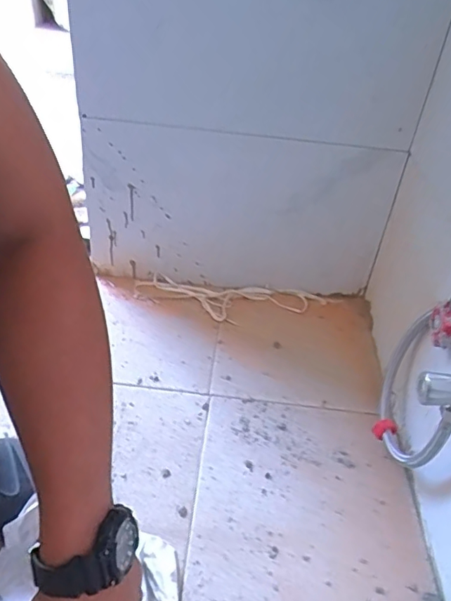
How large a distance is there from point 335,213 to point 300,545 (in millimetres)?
495

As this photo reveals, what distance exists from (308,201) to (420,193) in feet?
0.578

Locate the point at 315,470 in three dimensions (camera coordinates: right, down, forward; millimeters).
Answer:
(114, 216, 638)

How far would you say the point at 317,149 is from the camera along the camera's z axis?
2.481 ft

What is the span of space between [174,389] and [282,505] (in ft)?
0.732

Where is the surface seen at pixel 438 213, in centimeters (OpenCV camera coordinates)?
(30.7, -12.5, 72.1)

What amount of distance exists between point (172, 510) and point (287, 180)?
20.42 inches

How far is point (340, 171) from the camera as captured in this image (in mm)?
761

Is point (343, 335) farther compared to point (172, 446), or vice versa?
point (343, 335)

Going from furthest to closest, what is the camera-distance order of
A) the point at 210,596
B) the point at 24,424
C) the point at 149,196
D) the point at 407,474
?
1. the point at 149,196
2. the point at 407,474
3. the point at 210,596
4. the point at 24,424

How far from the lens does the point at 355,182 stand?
30.08 inches

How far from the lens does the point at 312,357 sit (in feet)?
2.641

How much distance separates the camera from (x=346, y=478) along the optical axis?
0.631m

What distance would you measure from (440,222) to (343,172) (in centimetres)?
16.0

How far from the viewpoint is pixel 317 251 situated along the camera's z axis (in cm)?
88.5

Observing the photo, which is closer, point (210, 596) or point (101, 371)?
point (101, 371)

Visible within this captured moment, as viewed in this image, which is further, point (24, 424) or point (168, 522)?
point (168, 522)

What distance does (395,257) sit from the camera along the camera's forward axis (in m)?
0.837

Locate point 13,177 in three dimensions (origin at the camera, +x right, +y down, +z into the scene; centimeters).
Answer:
(-12.6, -7.3, 30.1)

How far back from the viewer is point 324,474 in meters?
0.634

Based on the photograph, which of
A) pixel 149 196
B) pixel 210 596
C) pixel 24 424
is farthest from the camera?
pixel 149 196

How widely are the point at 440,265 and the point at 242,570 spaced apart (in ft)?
1.763

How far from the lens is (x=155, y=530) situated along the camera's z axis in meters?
0.561
